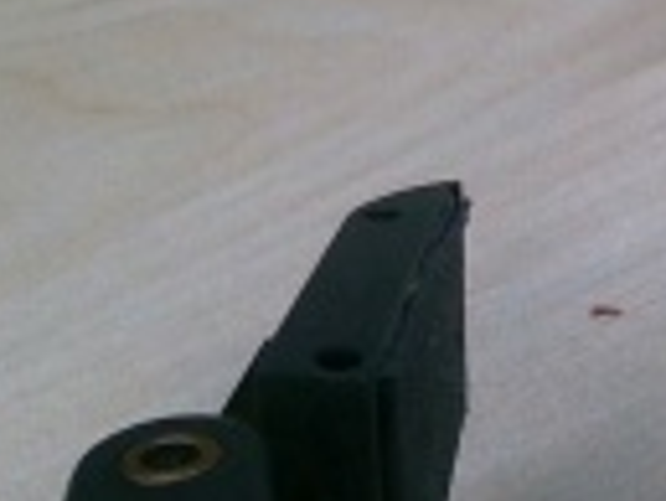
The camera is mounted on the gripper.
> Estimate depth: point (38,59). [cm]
around 16.9 cm
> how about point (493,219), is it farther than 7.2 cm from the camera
yes
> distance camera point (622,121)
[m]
around 0.148 m
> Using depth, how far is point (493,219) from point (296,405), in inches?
around 2.8 in
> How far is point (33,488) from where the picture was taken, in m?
around 0.137 m
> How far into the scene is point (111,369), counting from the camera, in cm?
around 14.3 cm
